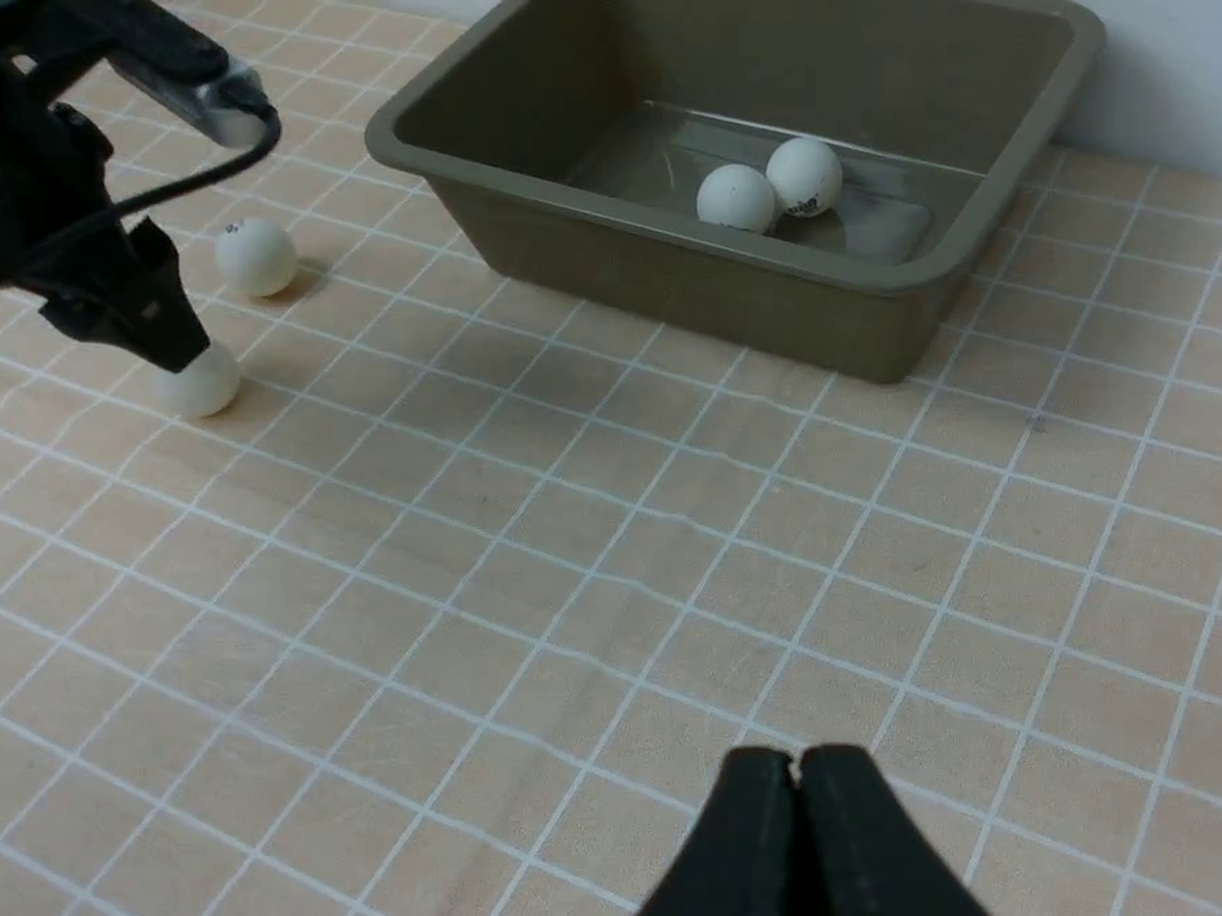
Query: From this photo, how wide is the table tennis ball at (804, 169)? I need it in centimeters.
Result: Around 3.7 cm across.
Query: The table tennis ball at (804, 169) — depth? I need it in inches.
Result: About 25.0 in.
